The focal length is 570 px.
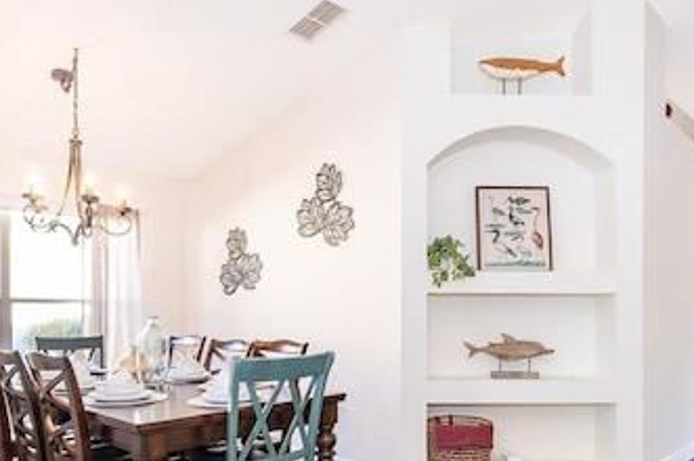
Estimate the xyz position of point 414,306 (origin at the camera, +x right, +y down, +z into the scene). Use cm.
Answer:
(42, 49, 349)

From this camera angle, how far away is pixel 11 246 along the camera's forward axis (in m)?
4.34

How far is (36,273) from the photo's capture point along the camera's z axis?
174 inches

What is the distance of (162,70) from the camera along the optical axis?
12.5 feet

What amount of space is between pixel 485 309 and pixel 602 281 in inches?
29.3

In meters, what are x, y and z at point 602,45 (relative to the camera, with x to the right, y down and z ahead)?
(1.59, -1.12, 3.72)

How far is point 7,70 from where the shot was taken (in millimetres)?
3543

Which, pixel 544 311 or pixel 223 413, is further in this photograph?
pixel 544 311

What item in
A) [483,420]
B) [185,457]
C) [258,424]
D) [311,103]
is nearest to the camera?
[258,424]

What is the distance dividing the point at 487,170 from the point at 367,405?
1.75m

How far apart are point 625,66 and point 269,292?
2.84m

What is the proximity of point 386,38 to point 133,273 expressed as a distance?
2734 mm

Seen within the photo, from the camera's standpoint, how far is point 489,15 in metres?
3.74

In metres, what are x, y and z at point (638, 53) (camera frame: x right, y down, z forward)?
(1.79, -1.06, 3.66)

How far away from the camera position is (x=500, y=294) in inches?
140

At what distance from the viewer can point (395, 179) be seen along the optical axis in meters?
3.64

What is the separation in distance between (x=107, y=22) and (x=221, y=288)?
2.24m

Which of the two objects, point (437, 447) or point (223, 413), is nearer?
point (223, 413)

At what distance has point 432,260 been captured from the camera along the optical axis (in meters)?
3.53

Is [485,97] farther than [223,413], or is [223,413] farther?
[485,97]

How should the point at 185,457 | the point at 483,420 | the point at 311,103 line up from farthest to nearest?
the point at 311,103, the point at 483,420, the point at 185,457

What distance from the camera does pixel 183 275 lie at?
205 inches

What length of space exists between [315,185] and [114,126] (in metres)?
1.53
